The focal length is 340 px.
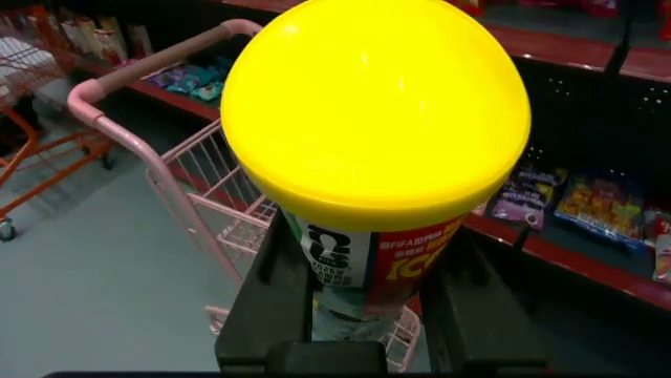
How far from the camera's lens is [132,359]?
1.112 m

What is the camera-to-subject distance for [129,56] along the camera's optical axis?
162.7cm

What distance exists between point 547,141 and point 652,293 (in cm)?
42.2

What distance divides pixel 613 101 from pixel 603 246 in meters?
0.337

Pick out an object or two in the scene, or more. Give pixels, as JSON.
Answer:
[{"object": "round yellow plastic lid", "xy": [374, 105]}, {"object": "pink wire shopping cart", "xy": [157, 61]}]

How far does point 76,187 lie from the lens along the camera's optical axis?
5.474 ft

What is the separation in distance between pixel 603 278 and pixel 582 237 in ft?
0.303

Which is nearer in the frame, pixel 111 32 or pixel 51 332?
pixel 51 332

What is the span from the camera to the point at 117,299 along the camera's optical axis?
1.259 meters

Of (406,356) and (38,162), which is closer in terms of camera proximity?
(406,356)

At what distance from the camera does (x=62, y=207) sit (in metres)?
1.590

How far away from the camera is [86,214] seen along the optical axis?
1.549 m

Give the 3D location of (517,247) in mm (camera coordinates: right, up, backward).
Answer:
(421, -114, -782)

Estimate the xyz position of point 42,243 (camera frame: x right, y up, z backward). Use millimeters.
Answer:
(-1269, -194, -1458)

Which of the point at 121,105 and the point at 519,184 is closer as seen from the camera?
the point at 519,184

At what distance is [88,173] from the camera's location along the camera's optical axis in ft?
5.683

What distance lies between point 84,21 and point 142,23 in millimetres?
256

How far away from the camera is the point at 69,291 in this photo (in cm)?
129.4
